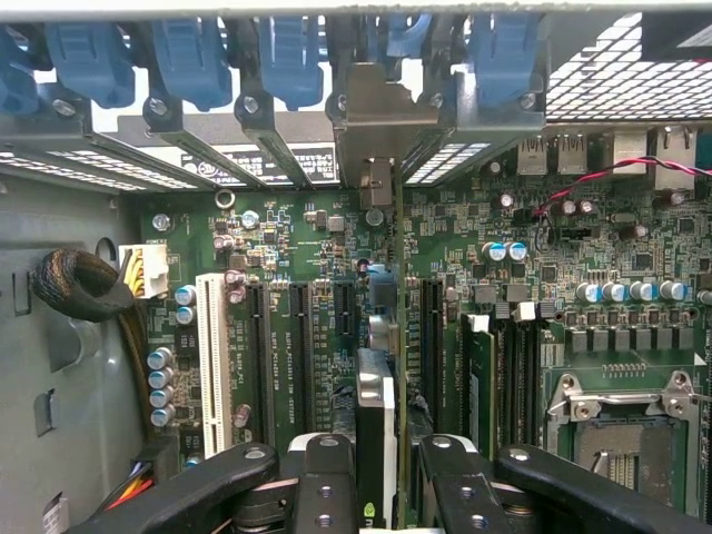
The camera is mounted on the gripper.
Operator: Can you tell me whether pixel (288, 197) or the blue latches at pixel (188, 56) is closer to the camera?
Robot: the blue latches at pixel (188, 56)
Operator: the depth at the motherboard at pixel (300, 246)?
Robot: roughly 20.7 cm
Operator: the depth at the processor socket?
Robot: roughly 21.3 cm
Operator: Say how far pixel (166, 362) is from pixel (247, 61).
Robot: roughly 15.8 cm
